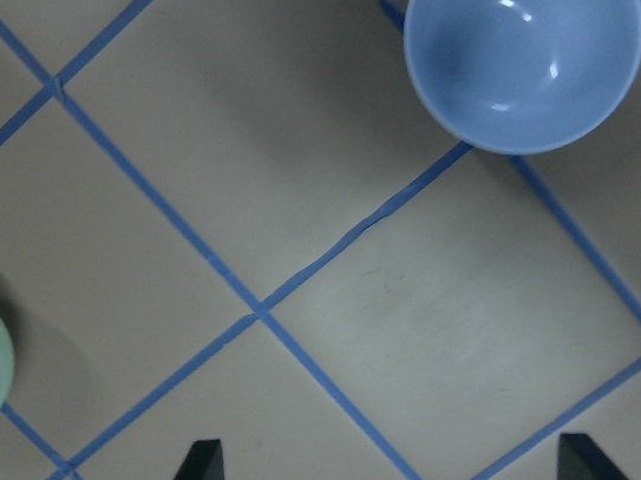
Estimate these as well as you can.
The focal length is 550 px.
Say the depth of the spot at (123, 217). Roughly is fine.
Roughly 43 cm.
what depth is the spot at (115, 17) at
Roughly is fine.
Roughly 40 cm.
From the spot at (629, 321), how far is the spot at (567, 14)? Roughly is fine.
Roughly 23 cm.
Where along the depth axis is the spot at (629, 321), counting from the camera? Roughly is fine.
Roughly 41 cm.
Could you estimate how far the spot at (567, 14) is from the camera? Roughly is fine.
Roughly 36 cm.
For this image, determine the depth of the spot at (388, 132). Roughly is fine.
Roughly 40 cm.
